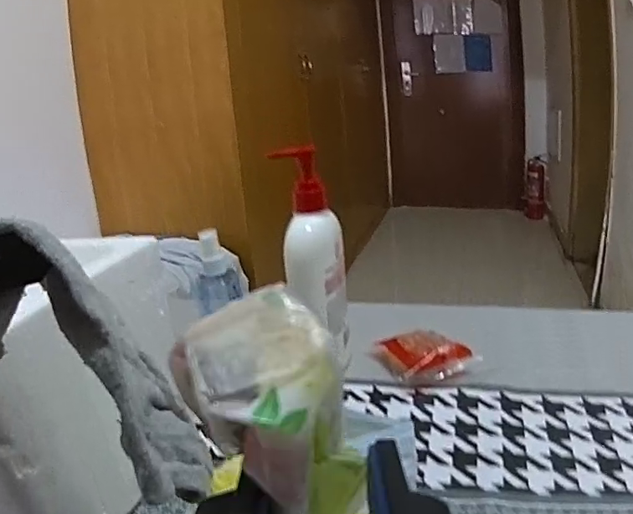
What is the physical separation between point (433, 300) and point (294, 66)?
121.0 cm

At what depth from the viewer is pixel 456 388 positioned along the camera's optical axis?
409 millimetres

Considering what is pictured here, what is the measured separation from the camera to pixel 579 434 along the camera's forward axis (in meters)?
0.333

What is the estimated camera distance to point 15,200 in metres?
1.347

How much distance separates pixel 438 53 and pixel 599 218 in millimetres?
1765

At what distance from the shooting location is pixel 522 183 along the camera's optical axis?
3648mm

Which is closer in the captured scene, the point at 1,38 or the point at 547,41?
the point at 1,38

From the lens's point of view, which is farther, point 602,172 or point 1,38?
point 602,172

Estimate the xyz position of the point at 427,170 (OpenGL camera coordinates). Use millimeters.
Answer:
(840, 672, -3831)

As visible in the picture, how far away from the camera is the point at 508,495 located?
0.287 m

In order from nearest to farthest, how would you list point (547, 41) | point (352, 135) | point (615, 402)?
1. point (615, 402)
2. point (352, 135)
3. point (547, 41)

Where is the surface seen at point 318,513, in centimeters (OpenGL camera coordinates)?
(0.0, -5.1, -9.3)

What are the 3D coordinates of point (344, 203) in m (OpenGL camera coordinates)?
(0.147, 0.286, -2.704)

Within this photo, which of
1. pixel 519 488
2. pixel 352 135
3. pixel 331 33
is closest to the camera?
pixel 519 488

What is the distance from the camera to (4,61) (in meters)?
1.253

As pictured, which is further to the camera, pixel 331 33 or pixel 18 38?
pixel 331 33

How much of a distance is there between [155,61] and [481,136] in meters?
2.780

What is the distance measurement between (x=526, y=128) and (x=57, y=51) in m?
3.158

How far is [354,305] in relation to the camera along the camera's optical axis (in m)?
0.584

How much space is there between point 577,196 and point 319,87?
1.491 metres

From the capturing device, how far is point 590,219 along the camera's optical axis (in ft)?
8.294

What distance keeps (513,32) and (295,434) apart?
3.909 m

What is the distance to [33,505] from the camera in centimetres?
22.3
